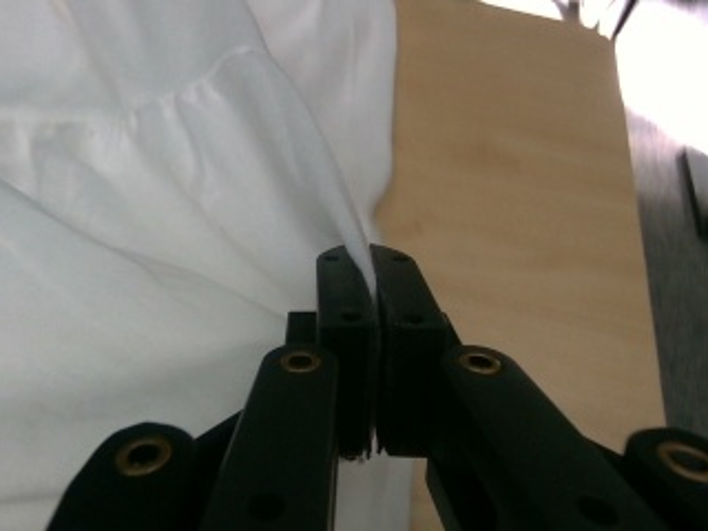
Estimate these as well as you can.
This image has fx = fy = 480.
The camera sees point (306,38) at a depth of 0.277 m.
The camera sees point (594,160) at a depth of 0.286 m.
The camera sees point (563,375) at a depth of 0.206 m.
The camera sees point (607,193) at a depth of 0.270 m.
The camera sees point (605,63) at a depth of 0.352 m.
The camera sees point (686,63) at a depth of 1.646 m.
